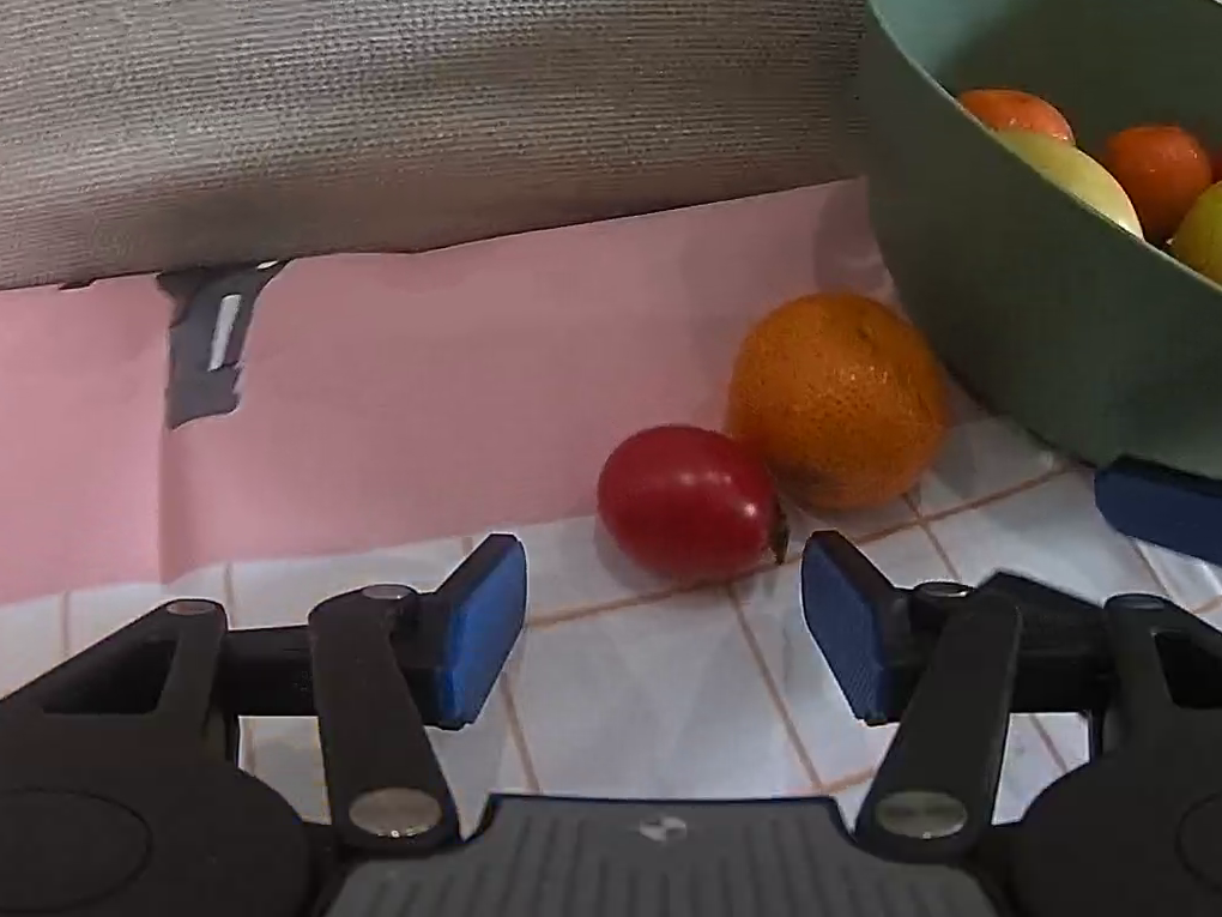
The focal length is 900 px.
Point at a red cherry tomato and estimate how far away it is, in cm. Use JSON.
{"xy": [690, 502], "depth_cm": 16.2}
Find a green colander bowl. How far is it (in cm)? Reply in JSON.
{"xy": [1077, 356], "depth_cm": 17.2}
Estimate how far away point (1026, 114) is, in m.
0.247
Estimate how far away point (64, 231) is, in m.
0.216
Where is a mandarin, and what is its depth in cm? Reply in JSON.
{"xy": [838, 398], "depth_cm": 17.1}
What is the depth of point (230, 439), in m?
0.176
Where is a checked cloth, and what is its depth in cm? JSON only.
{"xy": [658, 692], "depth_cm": 15.5}
